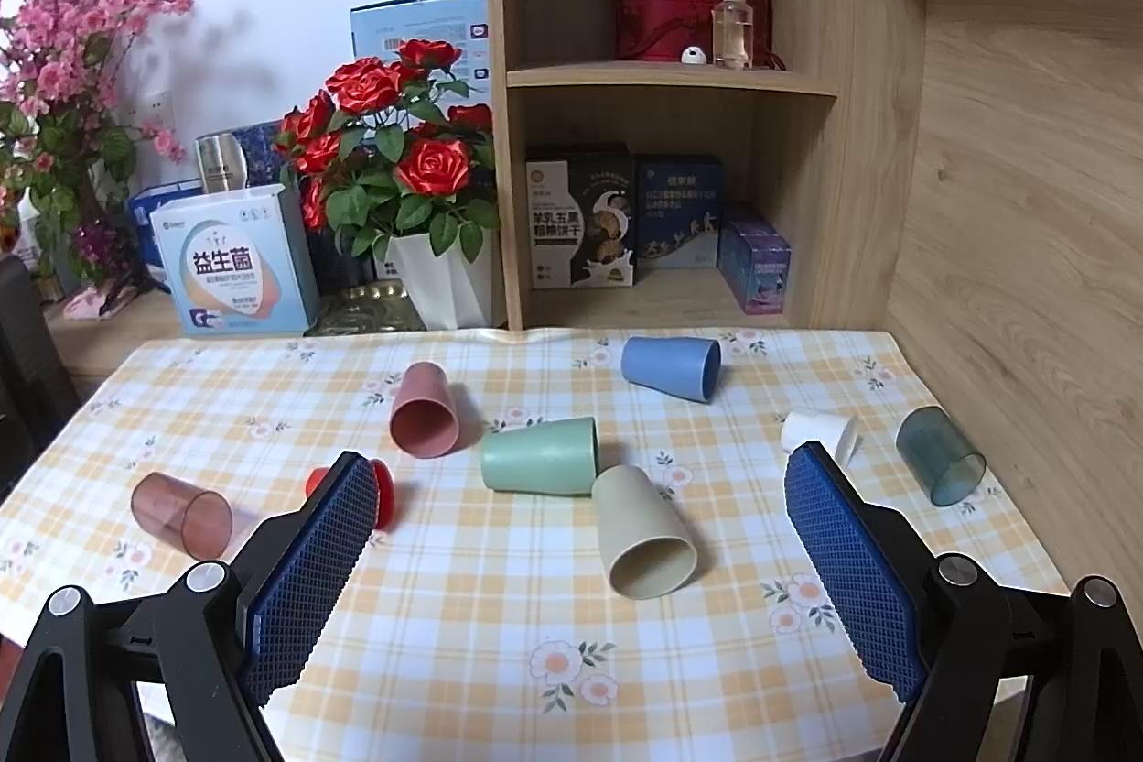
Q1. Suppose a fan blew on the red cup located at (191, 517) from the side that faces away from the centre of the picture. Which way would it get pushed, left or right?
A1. Right.

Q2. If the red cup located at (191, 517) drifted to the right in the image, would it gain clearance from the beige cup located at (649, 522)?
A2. No.

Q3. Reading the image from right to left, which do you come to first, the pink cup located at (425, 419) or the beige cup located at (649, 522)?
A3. The beige cup.

